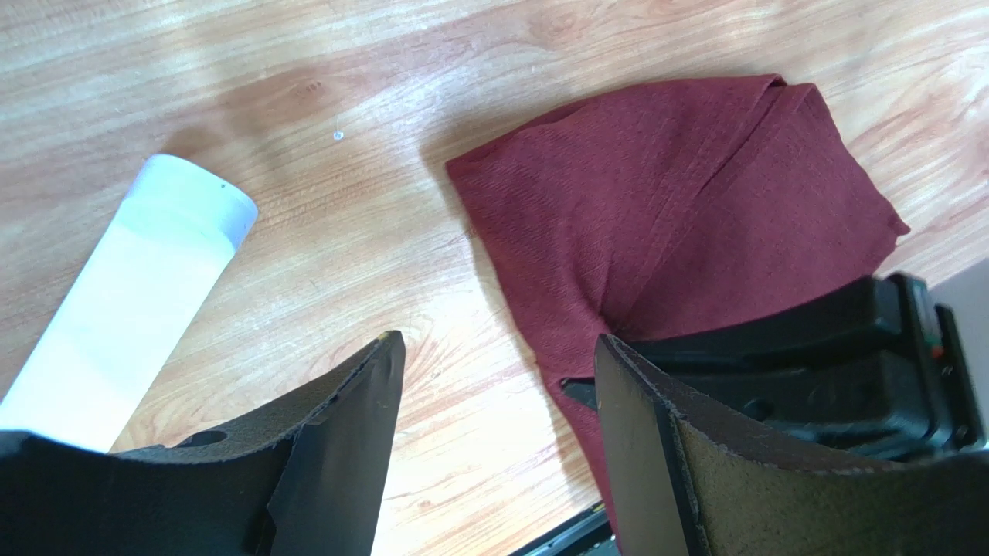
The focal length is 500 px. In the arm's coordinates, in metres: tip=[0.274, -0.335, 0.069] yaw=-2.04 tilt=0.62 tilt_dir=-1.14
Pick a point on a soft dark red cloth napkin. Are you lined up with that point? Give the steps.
Soft dark red cloth napkin: pixel (678, 209)
Where the gripper would land, going straight down: (441, 277)
Offset right in the picture ≈ 0.111 m
Offset up in the picture ≈ 0.018 m
Picture right, in the arm's axes = (cos(yaw), sin(yaw)) = (cos(-2.04), sin(-2.04)) = (-0.452, -0.892)
Picture up, in the arm's axes = (-sin(yaw), cos(yaw)) = (0.892, -0.452)
Move = offset right × picture right + offset up × picture up = 0.111 × (-0.452, -0.892) + 0.018 × (0.892, -0.452) = (-0.034, -0.107) m
Target = tip + move = (0.274, -0.335) + (-0.034, -0.107) = (0.240, -0.442) m
Length of the move = √((-0.034)² + (-0.107)²) = 0.112 m
Lined up (within 0.02 m)? 0.112 ≥ 0.02, so no
